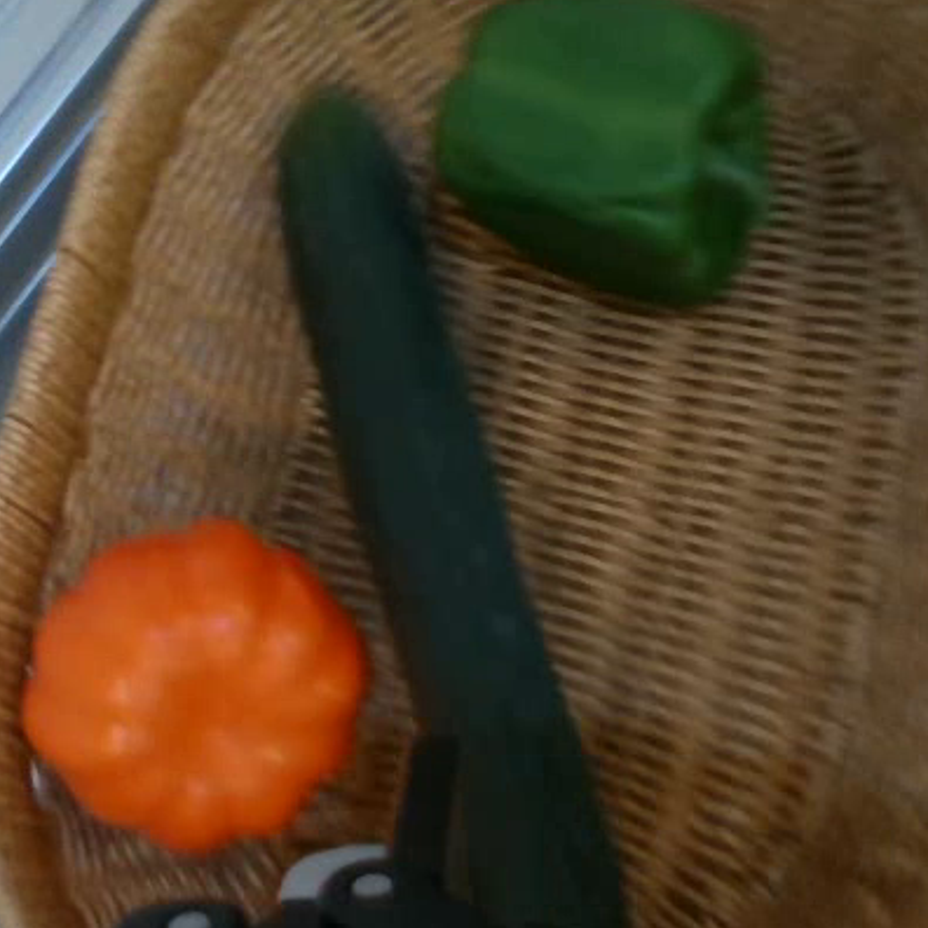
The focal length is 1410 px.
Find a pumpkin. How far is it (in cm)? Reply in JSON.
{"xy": [195, 680], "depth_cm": 33.3}
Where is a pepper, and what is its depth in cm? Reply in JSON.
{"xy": [615, 137], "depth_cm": 34.4}
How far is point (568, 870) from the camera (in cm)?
30.2
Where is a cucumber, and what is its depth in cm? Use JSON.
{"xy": [427, 516], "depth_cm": 34.2}
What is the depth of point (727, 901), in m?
0.360
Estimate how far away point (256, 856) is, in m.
0.388
